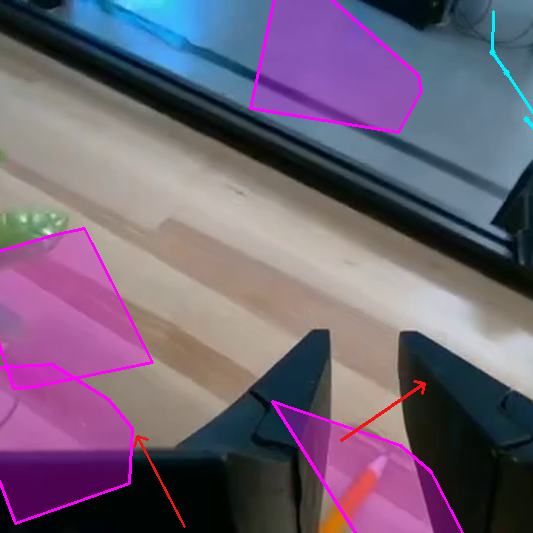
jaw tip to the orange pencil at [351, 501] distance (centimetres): 11.6
